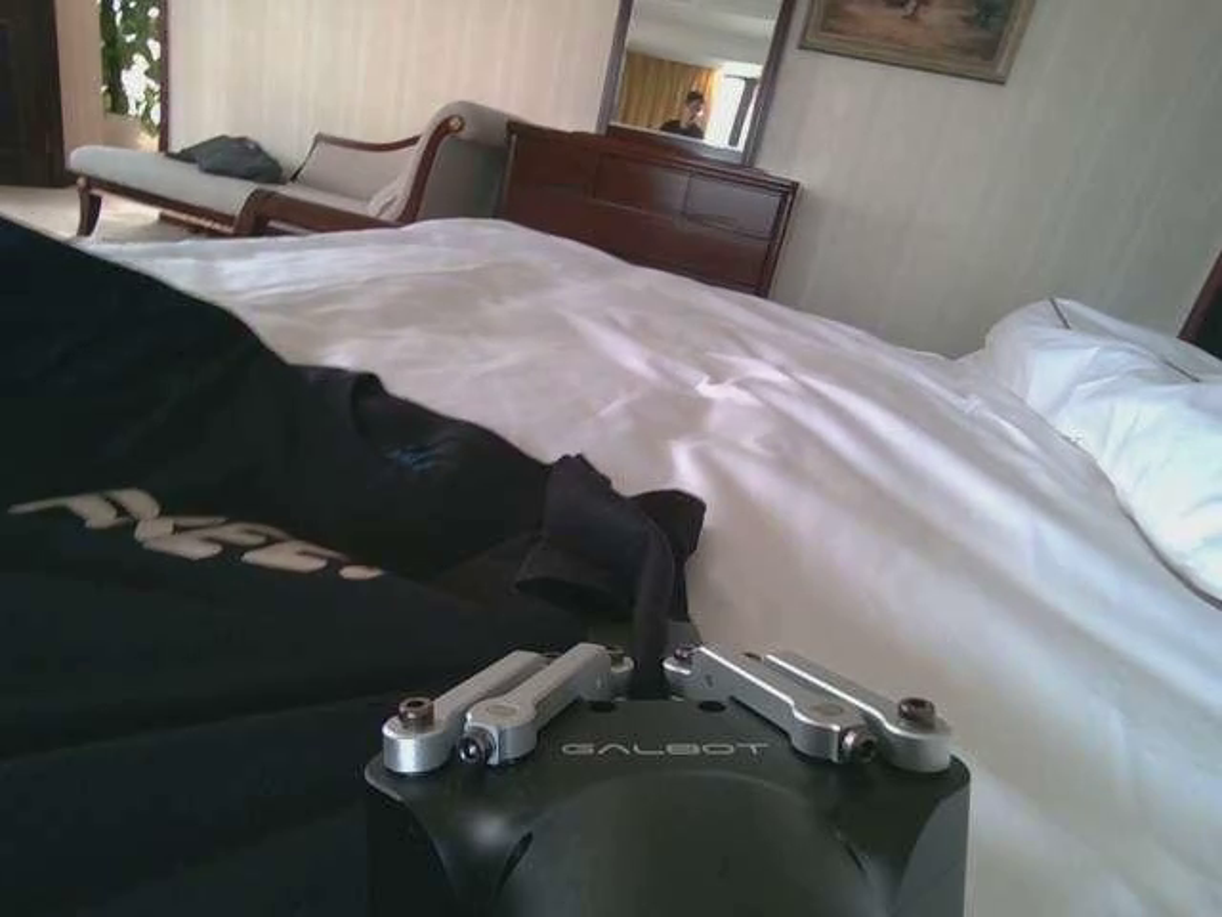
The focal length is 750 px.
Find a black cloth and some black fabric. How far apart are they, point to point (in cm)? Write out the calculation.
Black cloth: at (451, 549), depth ≈ 36.0 cm
Black fabric: at (235, 157), depth ≈ 330.9 cm
Gap in the image plane ≈ 210.9 cm
Depth gap = 330.9 − 36.0 = 294.9 cm
Total distance = √(gap in the image plane² + depth gap²) = √(210.9² + 294.9²) = 362.6 cm
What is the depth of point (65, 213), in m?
3.681
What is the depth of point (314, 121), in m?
3.661
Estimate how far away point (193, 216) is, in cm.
315.6
